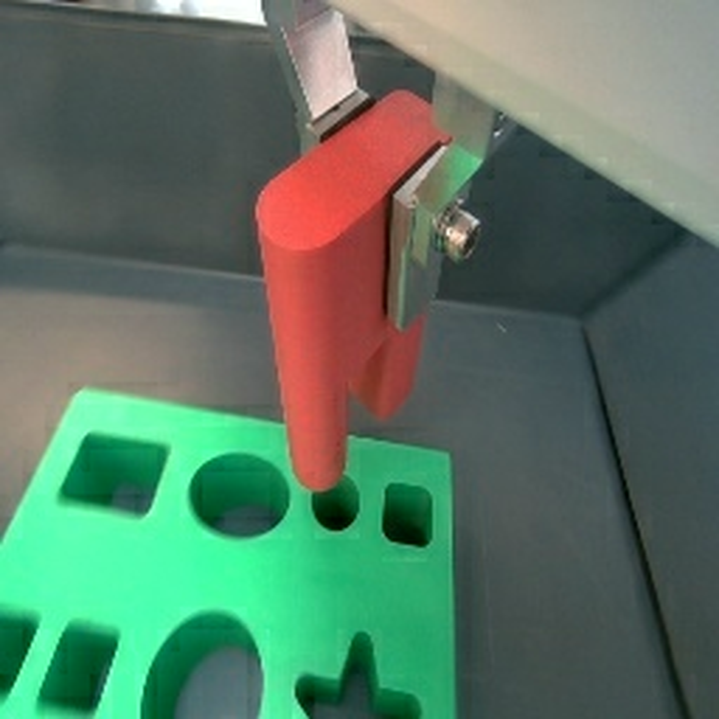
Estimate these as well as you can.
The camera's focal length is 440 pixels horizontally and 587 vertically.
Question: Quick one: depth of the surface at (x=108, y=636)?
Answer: 210 millimetres

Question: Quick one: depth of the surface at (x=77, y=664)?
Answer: 214 millimetres

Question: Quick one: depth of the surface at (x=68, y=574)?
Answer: 217 millimetres

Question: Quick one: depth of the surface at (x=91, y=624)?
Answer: 207 millimetres

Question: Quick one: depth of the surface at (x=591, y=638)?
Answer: 260 millimetres

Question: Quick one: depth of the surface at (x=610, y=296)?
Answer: 372 millimetres

